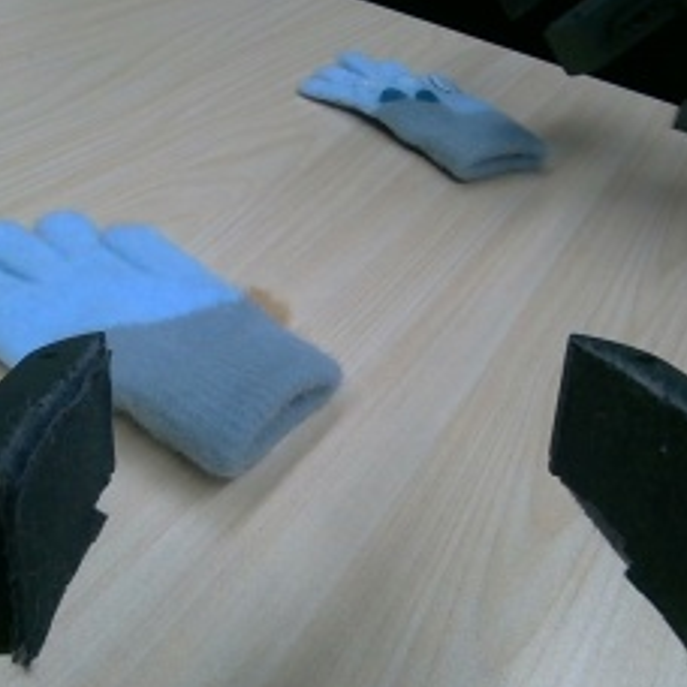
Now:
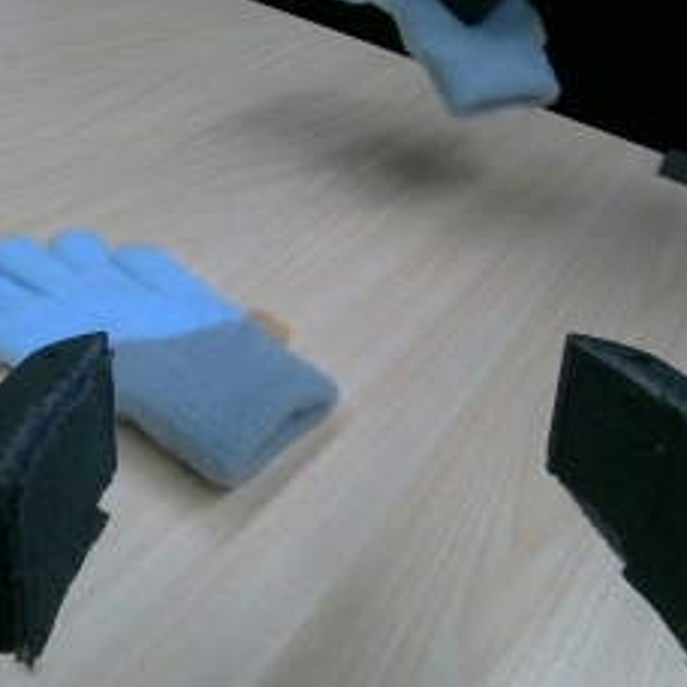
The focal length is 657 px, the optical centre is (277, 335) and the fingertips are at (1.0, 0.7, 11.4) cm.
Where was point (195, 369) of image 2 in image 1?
[190, 354]
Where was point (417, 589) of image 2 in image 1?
[430, 578]
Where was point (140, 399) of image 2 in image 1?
[132, 388]
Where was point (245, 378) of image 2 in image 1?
[243, 362]
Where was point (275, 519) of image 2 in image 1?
[279, 510]
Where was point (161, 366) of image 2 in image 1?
[154, 351]
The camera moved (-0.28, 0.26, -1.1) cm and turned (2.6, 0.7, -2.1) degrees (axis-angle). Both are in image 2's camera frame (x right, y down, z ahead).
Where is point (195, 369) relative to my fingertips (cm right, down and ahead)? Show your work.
In image 1: (190, 354)
Lens distortion: small
With the camera's turn undone = (190, 354) rotated by (-2.6, -0.7, 2.1) degrees = (180, 381)
Parallax in x = 180 − 195 = -15 px
Pixels from centre = 180 − 277 = -97 px
Depth = (focal length × move right − pixels from centre × move ahead) ÷ parallax = (657 × (-0.28) − (-97) × (-1.1)) ÷ (-15) = (-183.96 − 106.7) ÷ (-15) = -290.66 ÷ (-15) = 19.4 cm
Right of the camera = (x − centre x) × depth ÷ focal length = (195 − 277) × 19.4 ÷ 657 = -2.4 cm
Down from the camera = (y − centre y) × depth ÷ focal length = (369 − 335) × 19.4 ÷ 657 = 1.0 cm
From the fingertips = (right, down, depth) − fingertips = (-2.4, 1.0, 19.4) − (1.0, 0.7, 11.4) = (-3.4, 0.3, 8.0) cm
Between the fingers? no
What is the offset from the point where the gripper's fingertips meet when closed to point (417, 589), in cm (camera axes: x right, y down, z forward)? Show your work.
In image 1: (430, 578)
Lens distortion: small
With the camera's turn undone = (430, 578) rotated by (-2.6, -0.7, 2.1) degrees = (415, 617)
Parallax in y = 617 − 589 = 28 px
Pixels from centre = 617 − 335 = 282 px
Depth = (focal length × move down − pixels from centre × move ahead) ÷ parallax = (657 × 0.26 − 282 × (-1.1)) ÷ 28 = (170.82 − (-310.2)) ÷ 28 = 481.02 ÷ 28 = 17.2 cm
Right of the camera = (x − centre x) × depth ÷ focal length = (417 − 277) × 17.2 ÷ 657 = 3.7 cm
Down from the camera = (y − centre y) × depth ÷ focal length = (589 − 335) × 17.2 ÷ 657 = 6.6 cm
From the fingertips = (right, down, depth) − fingertips = (3.7, 6.6, 17.2) − (1.0, 0.7, 11.4) = (2.7, 5.9, 5.8) cm
Between the fingers? no
